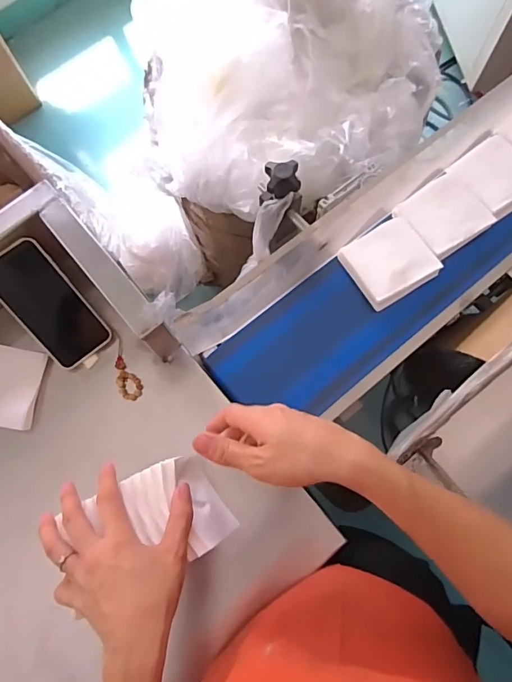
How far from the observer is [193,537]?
42.0cm

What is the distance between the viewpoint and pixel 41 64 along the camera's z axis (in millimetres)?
2094

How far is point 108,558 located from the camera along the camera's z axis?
0.37 meters

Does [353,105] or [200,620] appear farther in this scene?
[353,105]

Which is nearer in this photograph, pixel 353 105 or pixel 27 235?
pixel 27 235

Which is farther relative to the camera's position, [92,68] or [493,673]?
[92,68]

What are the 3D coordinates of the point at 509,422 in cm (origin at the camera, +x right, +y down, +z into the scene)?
(115.4, 36.9, 204.9)

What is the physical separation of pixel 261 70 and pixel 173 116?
13.46 inches

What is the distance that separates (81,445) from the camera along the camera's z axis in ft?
1.79

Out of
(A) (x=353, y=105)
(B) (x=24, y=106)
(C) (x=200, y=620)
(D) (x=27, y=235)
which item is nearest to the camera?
(D) (x=27, y=235)

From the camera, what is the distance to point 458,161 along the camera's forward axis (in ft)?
2.02

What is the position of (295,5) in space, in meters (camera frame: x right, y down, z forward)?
(0.064, -0.544, 0.729)

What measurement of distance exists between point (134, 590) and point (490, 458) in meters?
2.20

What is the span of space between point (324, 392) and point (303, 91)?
1.925 feet

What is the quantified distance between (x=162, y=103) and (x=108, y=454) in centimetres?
86.5

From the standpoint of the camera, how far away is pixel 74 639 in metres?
0.48

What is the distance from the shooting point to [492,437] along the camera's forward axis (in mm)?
2142

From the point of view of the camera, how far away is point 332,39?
0.78 meters

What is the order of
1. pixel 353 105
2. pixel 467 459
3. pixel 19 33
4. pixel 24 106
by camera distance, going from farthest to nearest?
pixel 467 459 → pixel 19 33 → pixel 24 106 → pixel 353 105

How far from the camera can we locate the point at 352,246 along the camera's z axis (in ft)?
1.90

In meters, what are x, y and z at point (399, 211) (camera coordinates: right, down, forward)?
(0.190, -0.172, 0.595)

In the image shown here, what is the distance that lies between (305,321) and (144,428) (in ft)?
0.78

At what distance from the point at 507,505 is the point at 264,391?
6.813 ft
